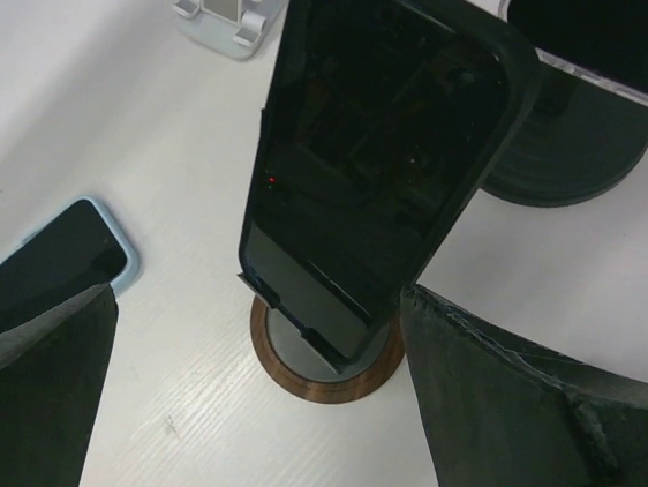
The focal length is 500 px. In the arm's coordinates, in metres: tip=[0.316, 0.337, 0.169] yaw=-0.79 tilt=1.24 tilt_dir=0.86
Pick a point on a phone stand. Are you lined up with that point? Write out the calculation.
Phone stand: at (574, 150)
Where the gripper would land if lowered straight down: (299, 333)
Error right in the picture ≈ 0.149 m
Error up in the picture ≈ 0.103 m
Picture right, in the arm's axes = (cos(yaw), sin(yaw)) = (cos(-0.79), sin(-0.79)) = (0.704, -0.710)
Picture up, in the arm's axes = (-sin(yaw), cos(yaw)) = (0.710, 0.704)
Move = error right × picture right + error up × picture up = 0.149 × (0.704, -0.710) + 0.103 × (0.710, 0.704) = (0.178, -0.033) m
New position = tip + move = (0.316, 0.337) + (0.178, -0.033) = (0.494, 0.304) m
Length of the move = √(0.178² + (-0.033)²) = 0.181 m
Lined up (within 0.02 m)? 0.181 ≥ 0.02, so no
